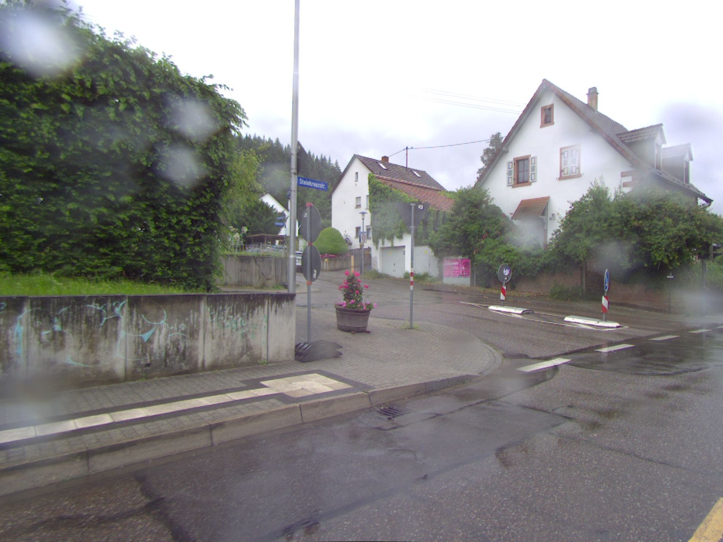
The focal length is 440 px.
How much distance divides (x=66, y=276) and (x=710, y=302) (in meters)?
26.2

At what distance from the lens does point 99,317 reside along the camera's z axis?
556 cm

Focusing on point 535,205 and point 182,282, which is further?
point 535,205

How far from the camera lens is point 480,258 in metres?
24.3

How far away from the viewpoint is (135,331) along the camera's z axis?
585 centimetres

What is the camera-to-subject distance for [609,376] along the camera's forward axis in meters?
13.3

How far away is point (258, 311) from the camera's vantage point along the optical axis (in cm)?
692

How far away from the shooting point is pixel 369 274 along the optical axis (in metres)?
30.9

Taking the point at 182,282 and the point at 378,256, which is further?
the point at 378,256

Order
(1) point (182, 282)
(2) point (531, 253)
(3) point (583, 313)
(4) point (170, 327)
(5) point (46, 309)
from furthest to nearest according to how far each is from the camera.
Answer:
(2) point (531, 253)
(3) point (583, 313)
(1) point (182, 282)
(4) point (170, 327)
(5) point (46, 309)

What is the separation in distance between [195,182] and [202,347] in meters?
3.40

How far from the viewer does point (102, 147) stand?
7512 millimetres

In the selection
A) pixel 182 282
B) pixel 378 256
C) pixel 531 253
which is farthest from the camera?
pixel 378 256

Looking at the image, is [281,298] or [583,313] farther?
[583,313]

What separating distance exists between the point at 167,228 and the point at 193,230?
0.50m

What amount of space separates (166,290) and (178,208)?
5.08 feet

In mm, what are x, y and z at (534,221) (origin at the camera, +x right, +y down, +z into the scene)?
(10765, -2977, 27449)

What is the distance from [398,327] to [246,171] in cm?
1672

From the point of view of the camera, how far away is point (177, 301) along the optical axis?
6.14 metres

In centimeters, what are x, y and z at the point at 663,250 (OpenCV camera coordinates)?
(1184, -78, 1725)

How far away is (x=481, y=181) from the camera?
2748 cm

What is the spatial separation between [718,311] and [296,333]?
1920cm

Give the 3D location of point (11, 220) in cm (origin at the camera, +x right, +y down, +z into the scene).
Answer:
(-538, -75, 694)
